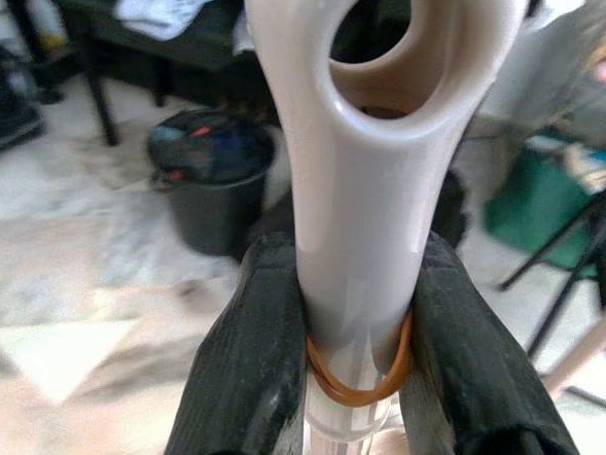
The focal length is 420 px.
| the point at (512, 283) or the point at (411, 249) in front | The point at (411, 249) |
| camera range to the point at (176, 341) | 91 centimetres |
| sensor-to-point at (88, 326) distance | 92 centimetres |
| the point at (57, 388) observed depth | 84 centimetres |
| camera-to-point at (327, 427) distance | 10 centimetres |
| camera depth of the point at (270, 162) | 94 centimetres |
